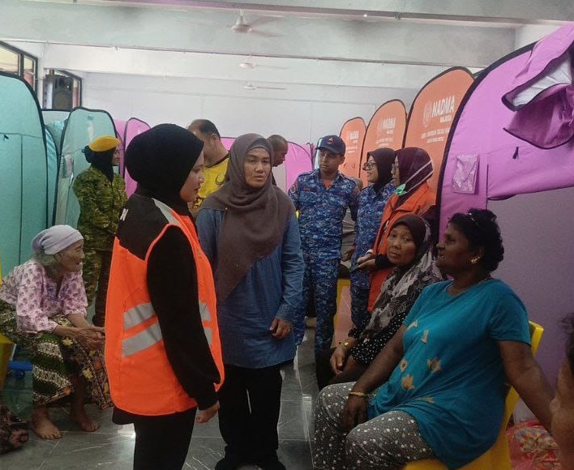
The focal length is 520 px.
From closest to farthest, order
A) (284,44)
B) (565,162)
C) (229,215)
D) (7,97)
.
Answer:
(565,162), (229,215), (7,97), (284,44)

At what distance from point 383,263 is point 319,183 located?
31.8 inches

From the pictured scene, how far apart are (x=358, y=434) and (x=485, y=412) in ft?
1.20

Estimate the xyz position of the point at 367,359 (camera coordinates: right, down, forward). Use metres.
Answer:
(0.31, 0.48, 2.01)

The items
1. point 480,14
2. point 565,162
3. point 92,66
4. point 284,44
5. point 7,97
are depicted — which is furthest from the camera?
point 92,66

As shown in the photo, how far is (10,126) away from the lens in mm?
3033

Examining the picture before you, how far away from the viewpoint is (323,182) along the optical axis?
314 centimetres

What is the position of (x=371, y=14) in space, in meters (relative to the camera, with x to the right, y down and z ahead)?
(0.67, -1.74, 4.10)

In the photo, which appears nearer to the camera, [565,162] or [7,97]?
[565,162]

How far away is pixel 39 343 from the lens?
7.43 feet

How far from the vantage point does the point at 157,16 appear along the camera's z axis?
19.2 ft

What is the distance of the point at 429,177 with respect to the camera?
9.02 feet

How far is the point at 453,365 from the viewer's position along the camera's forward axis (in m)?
1.50

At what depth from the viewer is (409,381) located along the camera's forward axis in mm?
1584

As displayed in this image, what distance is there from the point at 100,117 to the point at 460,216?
3941mm

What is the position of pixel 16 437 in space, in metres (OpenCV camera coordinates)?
(-1.12, 0.84, 2.15)

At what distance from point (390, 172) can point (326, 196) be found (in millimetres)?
404

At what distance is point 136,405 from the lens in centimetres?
124

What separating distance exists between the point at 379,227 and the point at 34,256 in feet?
5.74

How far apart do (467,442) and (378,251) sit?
4.27 ft

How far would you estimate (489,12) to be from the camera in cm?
401

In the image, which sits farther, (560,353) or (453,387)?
(560,353)

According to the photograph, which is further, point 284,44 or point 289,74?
point 289,74
